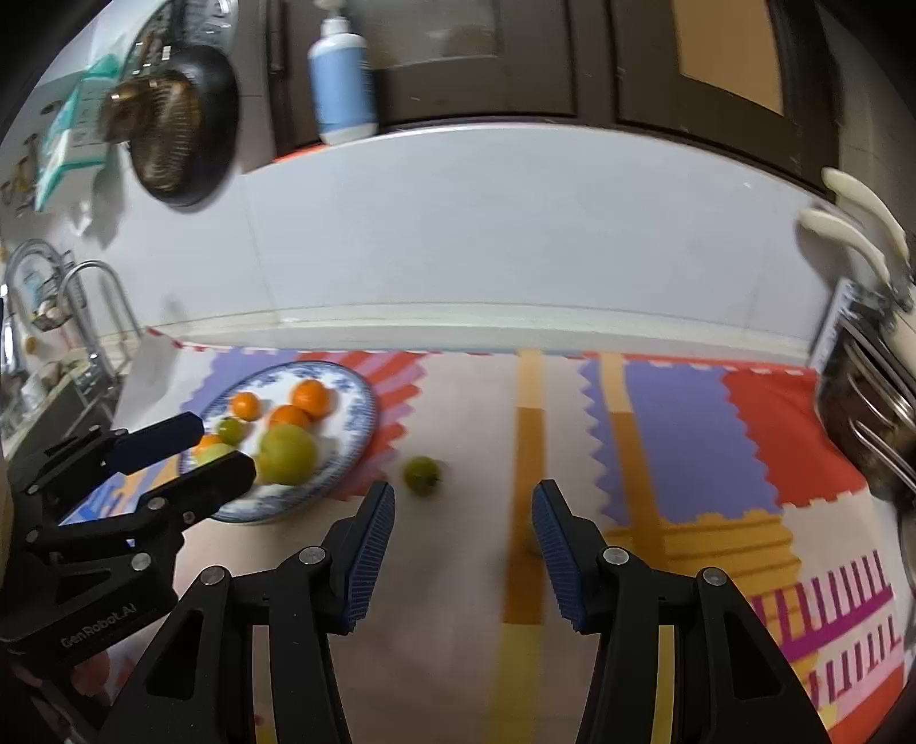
Operator: Set the gripper width for the green tomato @ (421, 474): how wide is it? Tell me briefly.
Robot: Roughly 2.7 cm.
Operator: What's the distance from my viewpoint to the yellow-green fruit @ (287, 458)? Answer in a sentence.
Robot: The yellow-green fruit @ (287, 458) sits about 23.8 cm away.
Operator: How far does the green tomato @ (421, 474) lie from the point of view of this shot? Answer in a sentence.
Robot: The green tomato @ (421, 474) sits about 24.6 cm away.
